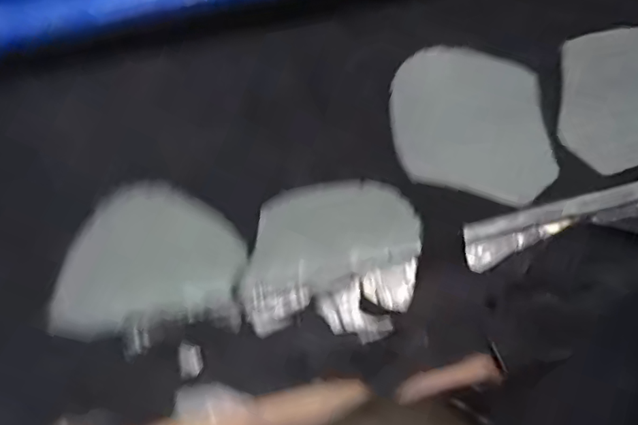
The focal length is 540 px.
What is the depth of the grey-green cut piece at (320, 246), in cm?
60.3
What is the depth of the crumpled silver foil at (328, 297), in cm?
58.0
